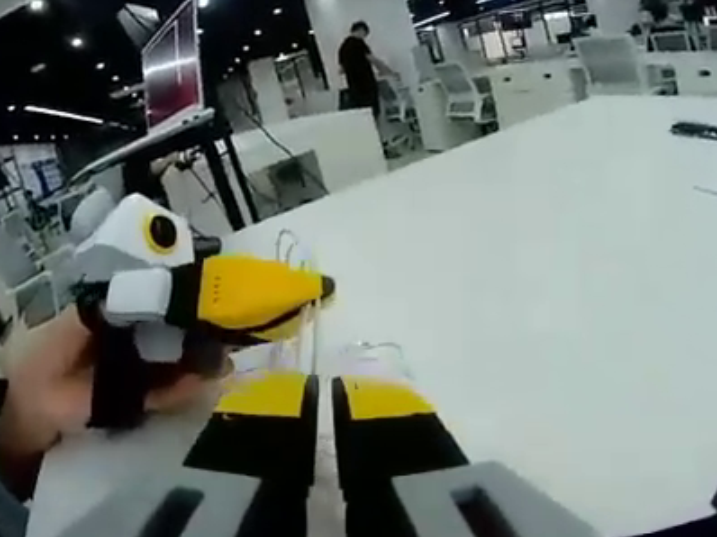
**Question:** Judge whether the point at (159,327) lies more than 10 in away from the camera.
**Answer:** No

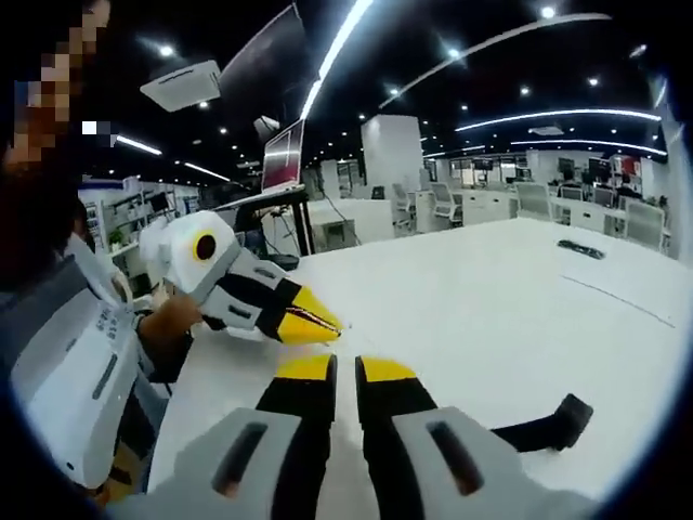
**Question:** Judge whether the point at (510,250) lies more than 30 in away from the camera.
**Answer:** No

